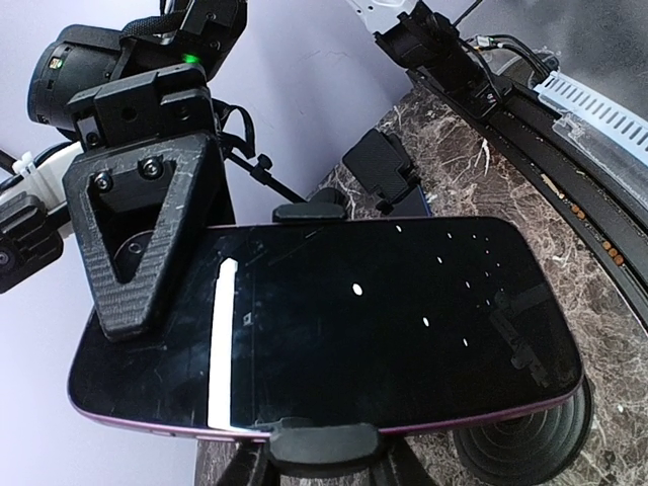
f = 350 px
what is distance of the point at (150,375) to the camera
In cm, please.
About 7.8 cm.
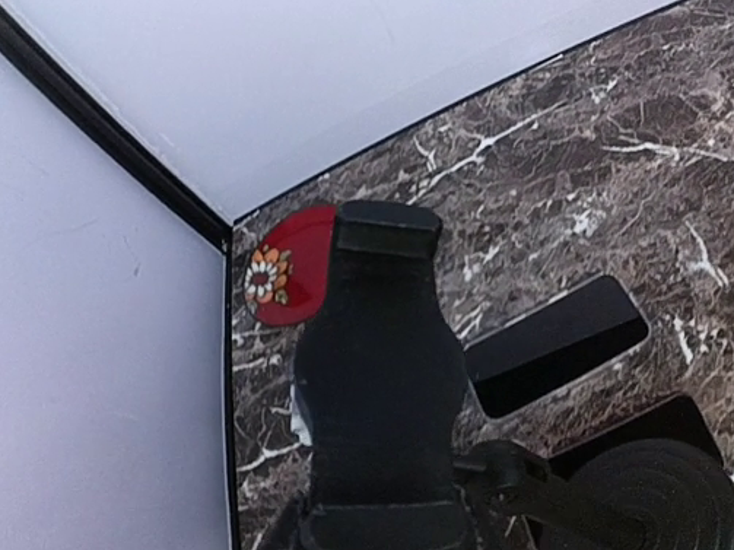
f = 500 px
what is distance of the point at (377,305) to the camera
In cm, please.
About 10.3 cm.
